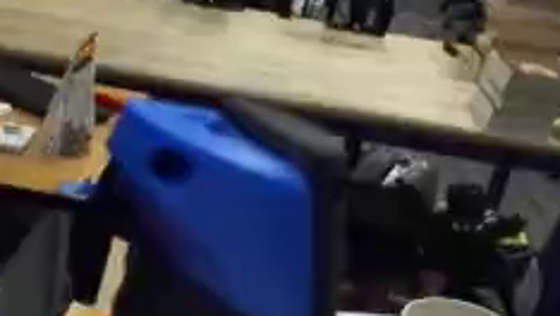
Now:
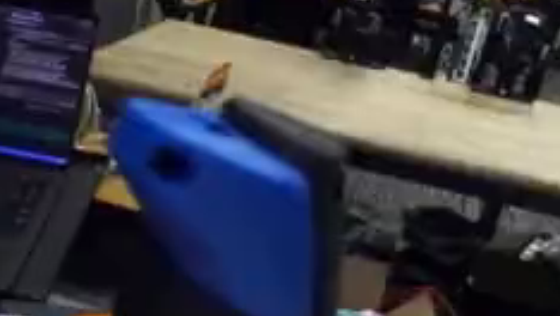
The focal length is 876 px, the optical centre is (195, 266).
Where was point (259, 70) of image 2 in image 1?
[123, 22]
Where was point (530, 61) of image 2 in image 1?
out of view
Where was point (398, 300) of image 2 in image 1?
hidden
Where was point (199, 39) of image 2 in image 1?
out of view
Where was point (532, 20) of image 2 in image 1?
out of view
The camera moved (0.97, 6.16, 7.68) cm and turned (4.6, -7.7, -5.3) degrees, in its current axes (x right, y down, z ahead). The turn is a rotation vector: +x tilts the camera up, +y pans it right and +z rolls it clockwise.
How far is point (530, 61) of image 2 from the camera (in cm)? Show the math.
Match in image 1: out of view, so can't triangulate
Estimated depth ≈ 272.0 cm
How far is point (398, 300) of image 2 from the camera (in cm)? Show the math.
Match in image 1: hidden, so can't triangulate
Estimated depth ≈ 120.1 cm
